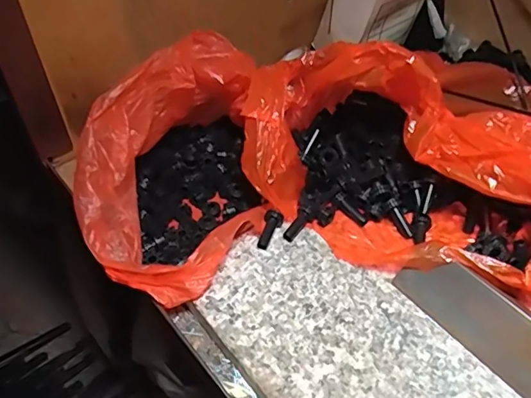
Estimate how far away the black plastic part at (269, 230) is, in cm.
47.4
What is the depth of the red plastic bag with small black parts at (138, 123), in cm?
48.1
